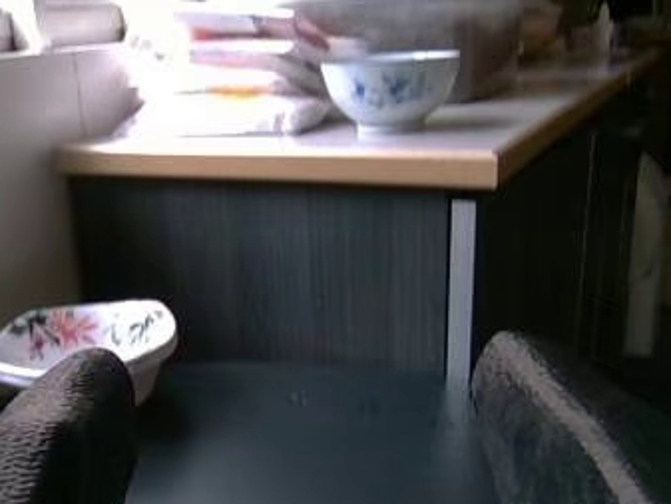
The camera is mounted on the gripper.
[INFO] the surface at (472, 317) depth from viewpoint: 61.4 centimeters
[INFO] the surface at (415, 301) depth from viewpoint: 63.4 centimeters
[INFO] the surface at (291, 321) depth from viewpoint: 69.0 centimeters
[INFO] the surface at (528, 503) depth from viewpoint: 8.6 centimeters
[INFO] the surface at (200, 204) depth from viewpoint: 70.5 centimeters
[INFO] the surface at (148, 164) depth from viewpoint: 70.6 centimeters
